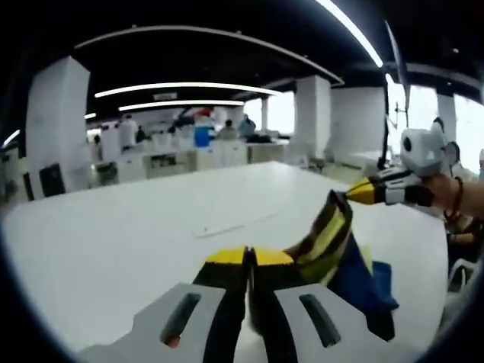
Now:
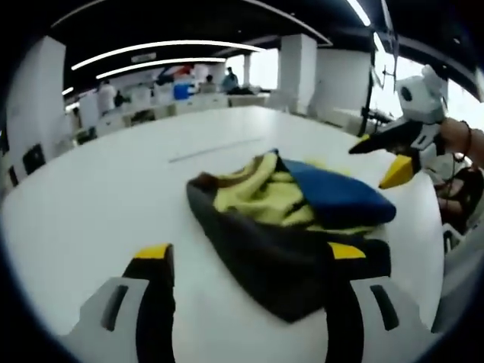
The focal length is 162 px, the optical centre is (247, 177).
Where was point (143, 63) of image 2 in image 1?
[165, 102]
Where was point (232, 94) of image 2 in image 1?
[251, 142]
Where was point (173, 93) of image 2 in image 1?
[193, 139]
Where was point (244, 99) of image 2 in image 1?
[263, 148]
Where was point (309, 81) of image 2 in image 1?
[325, 125]
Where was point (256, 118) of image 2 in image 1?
[276, 180]
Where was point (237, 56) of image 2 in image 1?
[255, 100]
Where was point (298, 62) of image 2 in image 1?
[313, 105]
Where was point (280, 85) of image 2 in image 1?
[297, 129]
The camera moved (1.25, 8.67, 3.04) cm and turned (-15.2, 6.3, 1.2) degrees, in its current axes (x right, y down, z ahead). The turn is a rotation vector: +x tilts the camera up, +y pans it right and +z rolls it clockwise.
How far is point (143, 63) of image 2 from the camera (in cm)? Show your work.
Match in image 1: (165, 102)
Lens distortion: too large to triangulate
Depth by eye ≈ 398.2 cm
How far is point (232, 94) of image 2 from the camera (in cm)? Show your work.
Match in image 1: (251, 142)
Lens distortion: too large to triangulate
Depth by eye ≈ 246.0 cm
